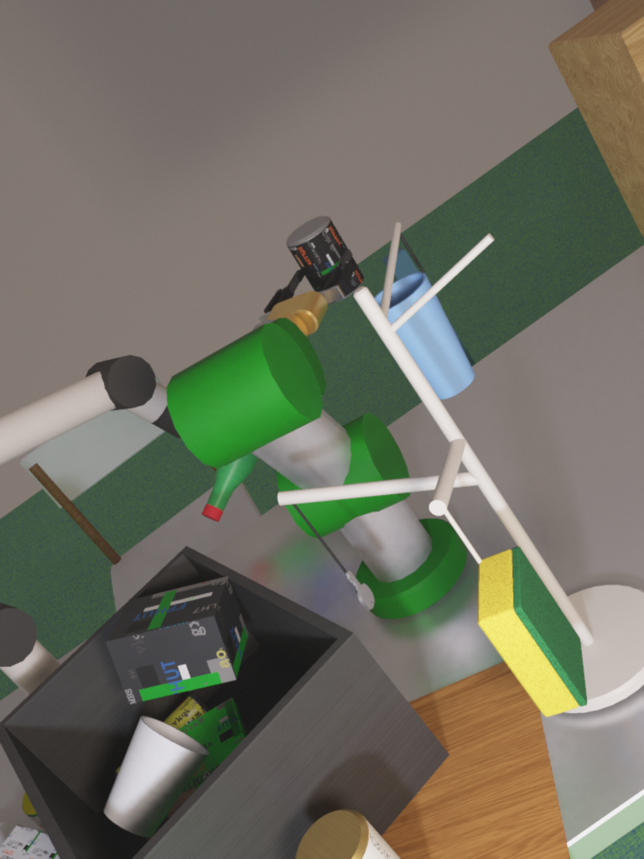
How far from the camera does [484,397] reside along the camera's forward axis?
1.417 meters

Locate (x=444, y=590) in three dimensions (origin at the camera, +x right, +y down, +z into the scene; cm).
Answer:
(14.0, 18.5, 107.8)

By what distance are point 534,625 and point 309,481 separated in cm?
39.7

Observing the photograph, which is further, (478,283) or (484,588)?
(478,283)

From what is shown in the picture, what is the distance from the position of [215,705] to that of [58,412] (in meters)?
0.455

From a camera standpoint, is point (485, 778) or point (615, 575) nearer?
point (485, 778)

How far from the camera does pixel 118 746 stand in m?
1.133

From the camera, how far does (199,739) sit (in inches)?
39.87

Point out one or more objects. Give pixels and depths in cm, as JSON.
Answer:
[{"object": "cup", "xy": [153, 776], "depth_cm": 90.4}, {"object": "box", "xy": [179, 641], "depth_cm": 95.6}]

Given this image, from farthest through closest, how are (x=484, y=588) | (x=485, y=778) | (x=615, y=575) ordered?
(x=615, y=575)
(x=485, y=778)
(x=484, y=588)

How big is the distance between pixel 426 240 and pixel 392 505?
4.093m

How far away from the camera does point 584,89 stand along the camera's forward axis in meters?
1.512

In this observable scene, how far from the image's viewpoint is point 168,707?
3.807 ft

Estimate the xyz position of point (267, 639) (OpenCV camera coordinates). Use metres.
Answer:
(-0.065, 0.253, 1.134)

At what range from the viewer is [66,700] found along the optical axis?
1.097 meters

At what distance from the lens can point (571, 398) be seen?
1271 mm

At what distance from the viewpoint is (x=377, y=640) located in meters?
1.090

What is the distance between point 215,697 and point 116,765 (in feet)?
0.458
